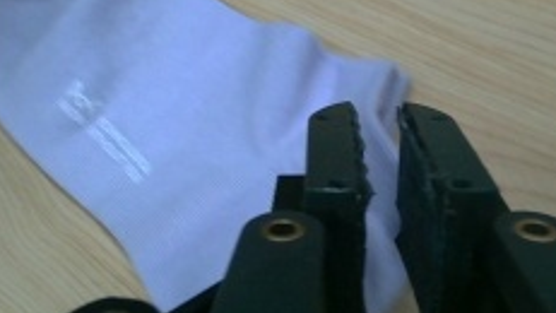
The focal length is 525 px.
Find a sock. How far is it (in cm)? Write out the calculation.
Position in the image: (148, 126)
Opposite edges: (139, 275), (248, 20)
Size in the image = √((248 - 139)² + (275 - 20)²) = 277 px
True size ≈ 8.9 cm
Depth = focal length · true size / size in the image = 525 · 8.9 / 277 = 16.9 cm
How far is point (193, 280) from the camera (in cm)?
12.5
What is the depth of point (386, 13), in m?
0.185
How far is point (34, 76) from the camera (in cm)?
18.2
